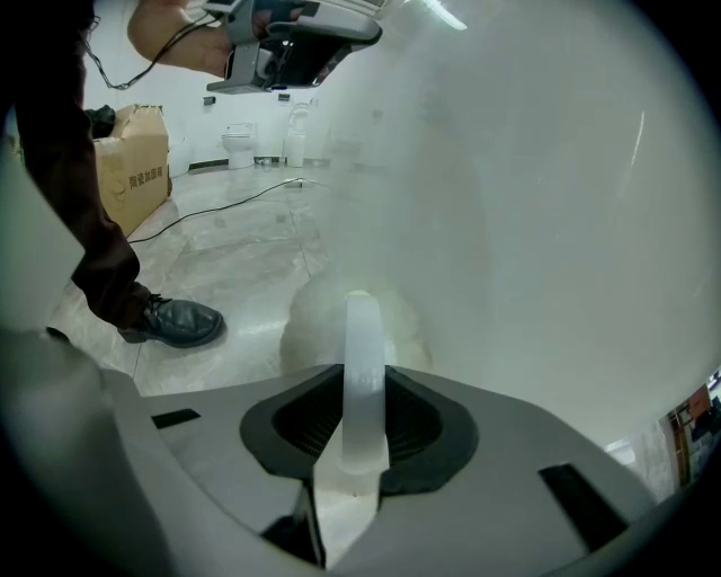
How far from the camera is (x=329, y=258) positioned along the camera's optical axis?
1.610 feet

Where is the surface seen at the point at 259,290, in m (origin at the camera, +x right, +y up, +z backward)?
(-0.235, -0.017, -0.356)

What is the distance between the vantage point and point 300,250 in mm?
494

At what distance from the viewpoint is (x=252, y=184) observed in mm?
1004

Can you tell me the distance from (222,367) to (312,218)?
2.040 feet

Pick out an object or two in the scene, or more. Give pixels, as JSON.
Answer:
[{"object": "toilet", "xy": [239, 144]}, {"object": "handle", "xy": [363, 390]}, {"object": "tub wall", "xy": [530, 224]}]

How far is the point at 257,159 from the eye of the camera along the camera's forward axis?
1.87m

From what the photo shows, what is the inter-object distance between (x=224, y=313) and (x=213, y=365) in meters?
0.11

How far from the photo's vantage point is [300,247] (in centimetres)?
50.7

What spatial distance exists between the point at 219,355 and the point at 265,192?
98.3 cm

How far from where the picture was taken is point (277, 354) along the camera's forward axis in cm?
26.7

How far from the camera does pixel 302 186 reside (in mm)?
1062

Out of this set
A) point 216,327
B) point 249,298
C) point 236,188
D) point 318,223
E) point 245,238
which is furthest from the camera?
point 236,188

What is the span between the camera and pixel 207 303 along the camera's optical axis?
0.29 meters

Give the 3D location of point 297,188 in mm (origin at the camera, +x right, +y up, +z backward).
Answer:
(-425, 619, -1007)

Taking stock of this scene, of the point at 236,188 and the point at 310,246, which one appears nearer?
the point at 310,246

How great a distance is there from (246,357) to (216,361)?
54 millimetres

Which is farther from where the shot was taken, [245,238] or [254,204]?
[254,204]
